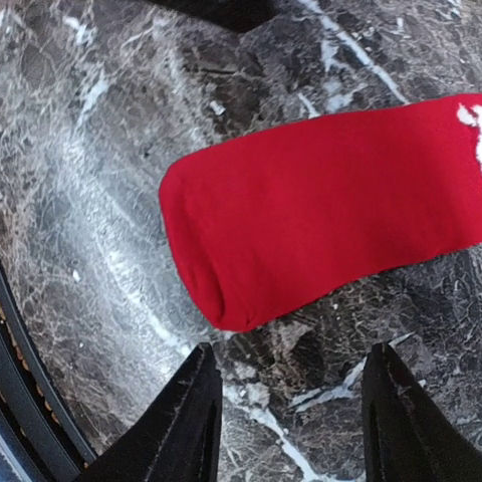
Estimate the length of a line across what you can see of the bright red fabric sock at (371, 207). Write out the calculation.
Physical size ≈ 7.8 cm
Opposite edges: (337, 114), (393, 267)
Size in pixels = √((393 − 337)² + (267 − 114)²) = 163 px
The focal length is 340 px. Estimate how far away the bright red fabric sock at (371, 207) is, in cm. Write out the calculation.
Depth = focal length × physical size ÷ size in pixels = 340 × 7.8 ÷ 163 = 16.3 cm
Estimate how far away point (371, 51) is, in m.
0.167
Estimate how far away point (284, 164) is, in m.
0.152
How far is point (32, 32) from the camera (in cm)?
13.7
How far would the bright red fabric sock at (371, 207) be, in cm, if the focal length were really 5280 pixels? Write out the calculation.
Depth = focal length × physical size ÷ size in pixels = 5280 × 7.8 ÷ 163 = 252.7 cm
